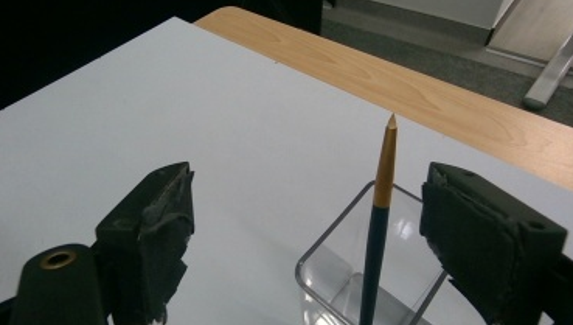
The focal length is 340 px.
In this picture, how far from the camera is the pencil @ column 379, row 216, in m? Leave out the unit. 0.148
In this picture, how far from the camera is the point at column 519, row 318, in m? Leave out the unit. 0.072
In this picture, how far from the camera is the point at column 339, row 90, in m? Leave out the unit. 0.353
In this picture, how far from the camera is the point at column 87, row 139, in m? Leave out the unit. 0.331
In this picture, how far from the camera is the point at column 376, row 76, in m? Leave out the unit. 0.399
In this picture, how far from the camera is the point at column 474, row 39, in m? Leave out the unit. 1.491
